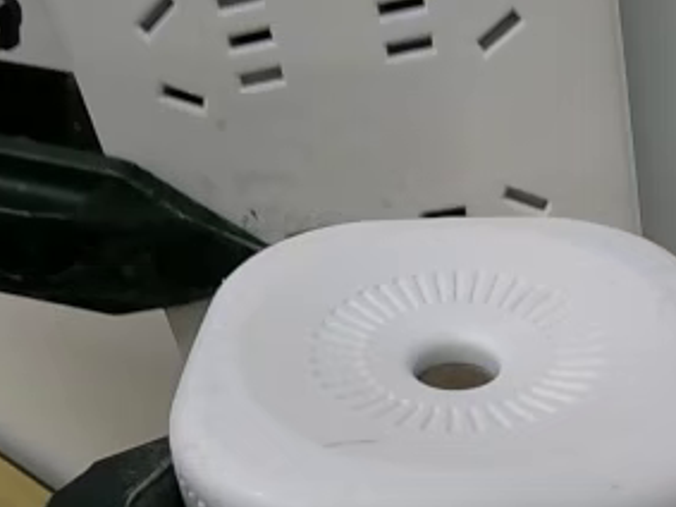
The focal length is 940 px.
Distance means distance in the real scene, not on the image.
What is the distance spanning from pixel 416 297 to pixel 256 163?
0.175 ft

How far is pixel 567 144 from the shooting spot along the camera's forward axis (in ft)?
0.470

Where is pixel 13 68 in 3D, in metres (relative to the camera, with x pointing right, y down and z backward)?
(-0.063, -0.036, -0.190)

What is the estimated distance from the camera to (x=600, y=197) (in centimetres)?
14.6

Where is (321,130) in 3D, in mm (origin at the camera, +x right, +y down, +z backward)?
(-2, -19, -147)

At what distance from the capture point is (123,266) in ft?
0.501

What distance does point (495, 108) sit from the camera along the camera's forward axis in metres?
0.142

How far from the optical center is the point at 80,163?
6.00 inches

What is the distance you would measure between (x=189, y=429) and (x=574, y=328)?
41 mm

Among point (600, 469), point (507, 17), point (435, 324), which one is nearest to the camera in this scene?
point (600, 469)

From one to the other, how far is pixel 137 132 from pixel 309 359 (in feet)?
0.237

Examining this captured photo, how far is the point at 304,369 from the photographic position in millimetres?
92

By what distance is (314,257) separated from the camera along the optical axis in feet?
0.382

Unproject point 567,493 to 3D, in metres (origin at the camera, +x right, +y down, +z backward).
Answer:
(0.018, 0.019, -0.073)

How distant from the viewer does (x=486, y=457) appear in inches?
3.01

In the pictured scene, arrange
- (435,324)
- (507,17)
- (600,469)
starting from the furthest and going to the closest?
(507,17) → (435,324) → (600,469)

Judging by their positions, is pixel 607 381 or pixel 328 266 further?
pixel 328 266

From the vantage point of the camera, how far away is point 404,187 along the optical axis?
149 millimetres

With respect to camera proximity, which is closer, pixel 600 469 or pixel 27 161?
pixel 600 469

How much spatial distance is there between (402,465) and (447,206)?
0.078m

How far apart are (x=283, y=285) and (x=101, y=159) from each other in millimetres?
57

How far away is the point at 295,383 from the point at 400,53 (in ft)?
0.223

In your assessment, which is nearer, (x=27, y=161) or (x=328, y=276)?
(x=328, y=276)
